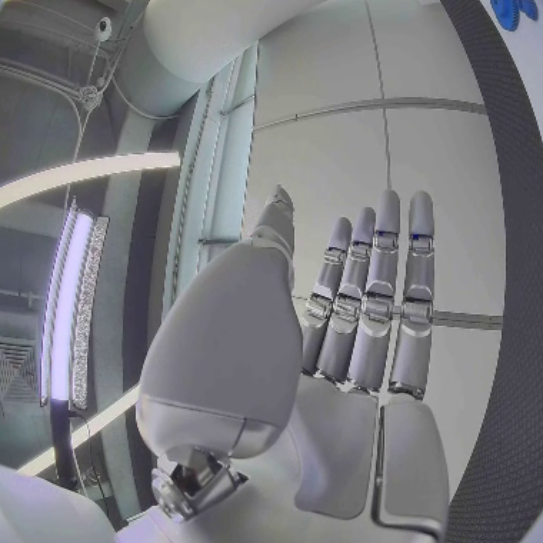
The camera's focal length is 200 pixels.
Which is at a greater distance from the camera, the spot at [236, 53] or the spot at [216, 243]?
the spot at [216, 243]

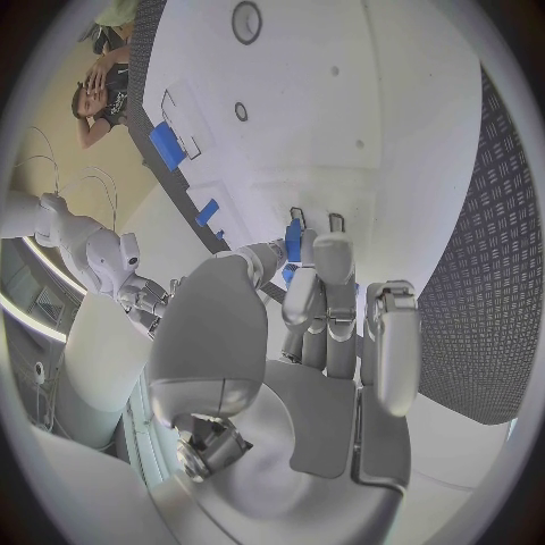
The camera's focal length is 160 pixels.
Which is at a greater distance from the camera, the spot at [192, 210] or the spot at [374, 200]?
the spot at [192, 210]

